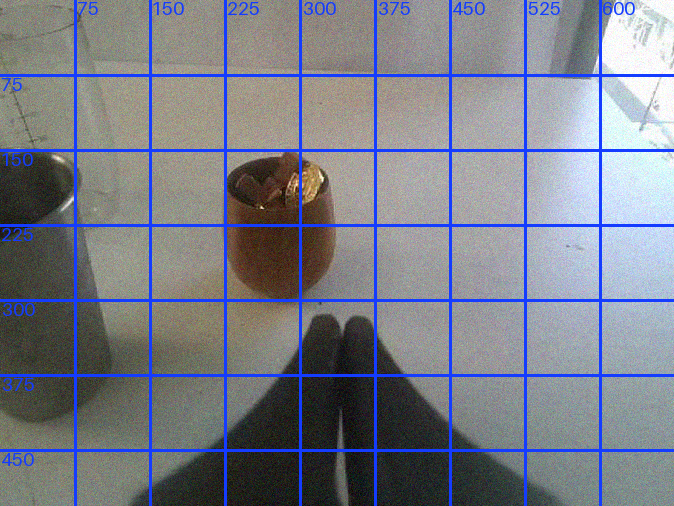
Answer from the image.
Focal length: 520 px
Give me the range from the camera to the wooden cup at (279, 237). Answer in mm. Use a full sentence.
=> The depth at the wooden cup at (279, 237) is 308 millimetres.
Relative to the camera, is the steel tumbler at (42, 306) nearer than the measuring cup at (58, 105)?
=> yes
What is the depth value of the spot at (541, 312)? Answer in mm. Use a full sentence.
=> The camera is separated from the spot at (541, 312) by 343 millimetres.
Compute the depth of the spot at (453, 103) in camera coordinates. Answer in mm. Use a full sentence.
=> In camera coordinates, the spot at (453, 103) has a depth of 636 millimetres.
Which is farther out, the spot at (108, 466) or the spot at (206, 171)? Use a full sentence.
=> Given the spot at (108, 466) and the spot at (206, 171), the farther one from the lens is the spot at (206, 171).
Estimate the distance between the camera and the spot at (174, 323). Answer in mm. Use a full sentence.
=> In this image, the depth of the spot at (174, 323) is roughly 336 millimetres.
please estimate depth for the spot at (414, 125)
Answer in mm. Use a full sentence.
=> Along the camera's viewing axis, the spot at (414, 125) is 584 millimetres out.
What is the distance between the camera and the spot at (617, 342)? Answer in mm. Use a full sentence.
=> From the lens, the spot at (617, 342) is about 322 millimetres away.
